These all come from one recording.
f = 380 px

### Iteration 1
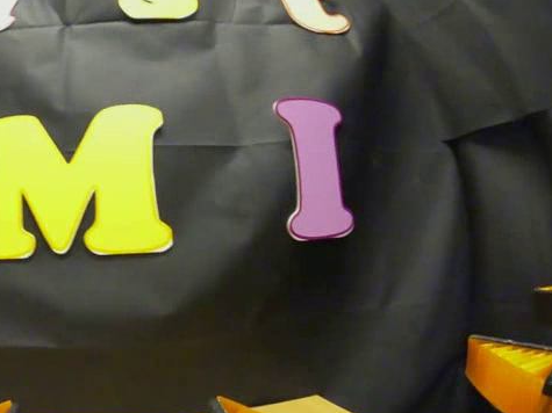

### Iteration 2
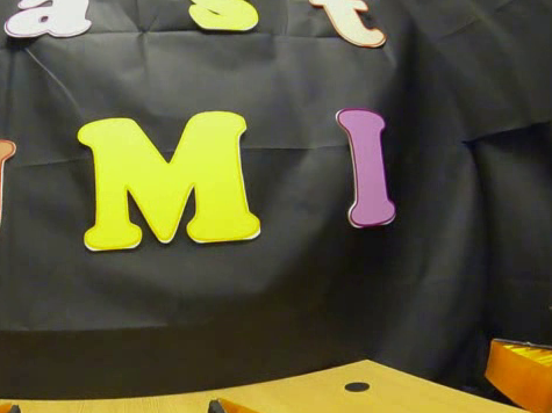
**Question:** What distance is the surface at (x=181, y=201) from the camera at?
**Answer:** Close to 693 mm.

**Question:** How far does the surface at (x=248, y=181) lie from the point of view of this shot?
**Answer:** Roughly 758 mm.

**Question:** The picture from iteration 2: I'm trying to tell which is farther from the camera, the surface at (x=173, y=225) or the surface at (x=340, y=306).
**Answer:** The surface at (x=340, y=306) is further away.

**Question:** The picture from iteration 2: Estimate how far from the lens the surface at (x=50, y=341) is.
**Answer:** The depth is 536 mm.

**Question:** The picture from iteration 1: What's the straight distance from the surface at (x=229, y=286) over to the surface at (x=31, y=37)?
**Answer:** Just about 704 mm.

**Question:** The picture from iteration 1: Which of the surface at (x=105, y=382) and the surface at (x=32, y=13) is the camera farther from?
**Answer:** I'd go with the surface at (x=32, y=13).

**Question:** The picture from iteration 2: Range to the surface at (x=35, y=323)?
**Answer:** Depth: 531 mm.

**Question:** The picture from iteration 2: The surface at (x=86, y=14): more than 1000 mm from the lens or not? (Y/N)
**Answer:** N

